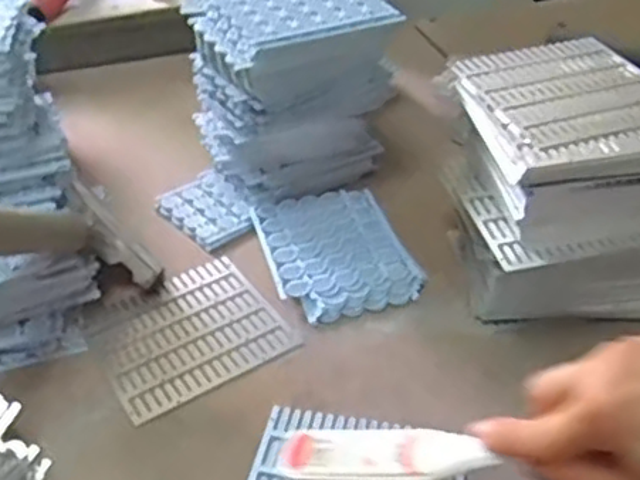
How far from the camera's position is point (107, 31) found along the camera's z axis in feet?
2.653

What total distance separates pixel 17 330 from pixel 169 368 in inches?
4.01

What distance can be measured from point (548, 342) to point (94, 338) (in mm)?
284

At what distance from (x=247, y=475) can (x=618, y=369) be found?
7.81 inches

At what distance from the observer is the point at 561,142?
1.424 ft

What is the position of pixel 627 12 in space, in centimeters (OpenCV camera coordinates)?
(33.1, -24.5, 84.7)

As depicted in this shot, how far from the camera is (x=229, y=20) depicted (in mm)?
516

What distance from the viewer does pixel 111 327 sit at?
51.7 cm

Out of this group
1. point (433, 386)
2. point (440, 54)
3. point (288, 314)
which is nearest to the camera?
point (433, 386)

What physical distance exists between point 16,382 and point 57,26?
43.1cm

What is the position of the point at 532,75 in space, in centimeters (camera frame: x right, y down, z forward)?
(13.3, -10.3, 49.6)

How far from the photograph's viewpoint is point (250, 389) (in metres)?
0.468

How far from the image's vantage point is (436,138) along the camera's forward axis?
0.672 metres

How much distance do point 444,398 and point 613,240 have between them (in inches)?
5.18

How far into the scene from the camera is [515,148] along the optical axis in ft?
1.422

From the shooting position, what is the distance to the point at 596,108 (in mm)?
462

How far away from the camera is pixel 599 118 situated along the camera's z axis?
1.485 feet

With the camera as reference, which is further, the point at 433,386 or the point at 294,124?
the point at 294,124

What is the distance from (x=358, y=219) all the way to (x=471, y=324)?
4.74 inches

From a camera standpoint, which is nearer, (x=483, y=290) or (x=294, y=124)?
(x=483, y=290)

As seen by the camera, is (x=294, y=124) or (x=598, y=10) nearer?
(x=294, y=124)

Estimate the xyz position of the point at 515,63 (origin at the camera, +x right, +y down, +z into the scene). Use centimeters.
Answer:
(12.6, -11.4, 51.0)

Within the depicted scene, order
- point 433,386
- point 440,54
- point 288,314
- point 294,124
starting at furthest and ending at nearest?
point 440,54 > point 294,124 > point 288,314 > point 433,386
